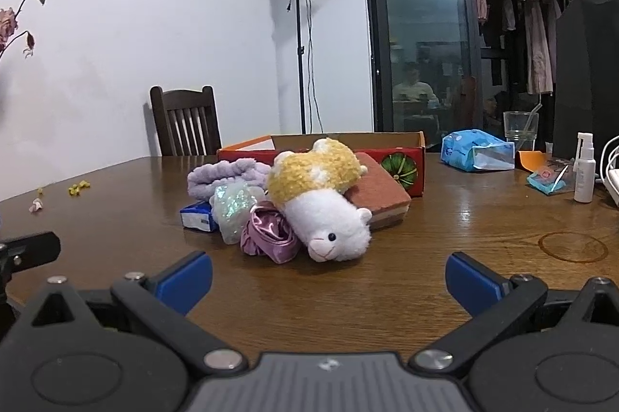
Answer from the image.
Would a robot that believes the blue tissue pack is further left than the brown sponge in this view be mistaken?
no
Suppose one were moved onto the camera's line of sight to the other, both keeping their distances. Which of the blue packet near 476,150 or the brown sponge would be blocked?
the blue packet
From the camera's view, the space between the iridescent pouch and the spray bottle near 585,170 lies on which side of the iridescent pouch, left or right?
right
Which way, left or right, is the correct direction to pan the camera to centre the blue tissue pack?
left
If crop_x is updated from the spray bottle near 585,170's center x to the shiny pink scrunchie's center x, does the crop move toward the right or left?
left
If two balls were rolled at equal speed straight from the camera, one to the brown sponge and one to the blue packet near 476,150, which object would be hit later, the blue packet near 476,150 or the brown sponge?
the blue packet
